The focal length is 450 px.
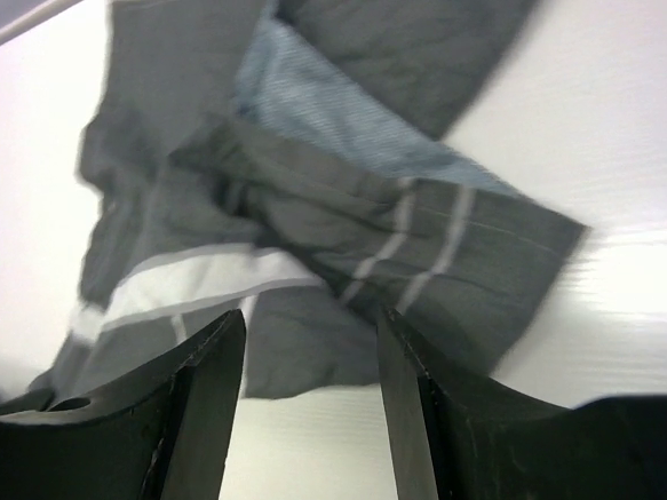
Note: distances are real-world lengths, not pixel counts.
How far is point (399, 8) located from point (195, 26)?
0.622ft

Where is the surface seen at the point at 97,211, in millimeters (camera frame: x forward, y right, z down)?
(419, -221, -37)

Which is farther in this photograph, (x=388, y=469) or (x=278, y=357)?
(x=388, y=469)

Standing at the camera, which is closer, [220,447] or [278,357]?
[220,447]

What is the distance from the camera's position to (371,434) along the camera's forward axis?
0.275m

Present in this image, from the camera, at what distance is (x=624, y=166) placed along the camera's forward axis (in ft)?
0.789

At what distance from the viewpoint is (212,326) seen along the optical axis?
0.401 ft

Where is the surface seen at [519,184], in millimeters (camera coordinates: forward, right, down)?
(259, 106, -37)

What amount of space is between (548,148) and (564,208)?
1.43 inches

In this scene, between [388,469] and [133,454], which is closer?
[133,454]

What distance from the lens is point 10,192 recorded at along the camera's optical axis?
19.59 inches

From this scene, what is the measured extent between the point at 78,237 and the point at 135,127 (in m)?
0.120

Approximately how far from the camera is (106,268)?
0.395 m

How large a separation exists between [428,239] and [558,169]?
8.1cm

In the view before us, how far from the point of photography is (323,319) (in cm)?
22.7

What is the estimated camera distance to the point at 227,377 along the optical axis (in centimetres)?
11.9

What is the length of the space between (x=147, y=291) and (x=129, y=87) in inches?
9.77

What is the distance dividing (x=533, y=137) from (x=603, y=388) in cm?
14.0

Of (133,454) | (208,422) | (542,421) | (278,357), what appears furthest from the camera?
(278,357)

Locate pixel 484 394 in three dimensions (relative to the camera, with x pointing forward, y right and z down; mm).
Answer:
(79, 27, 25)

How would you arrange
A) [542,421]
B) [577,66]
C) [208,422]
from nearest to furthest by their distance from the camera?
[542,421] → [208,422] → [577,66]

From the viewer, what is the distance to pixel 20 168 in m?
0.496

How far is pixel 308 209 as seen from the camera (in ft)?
1.013
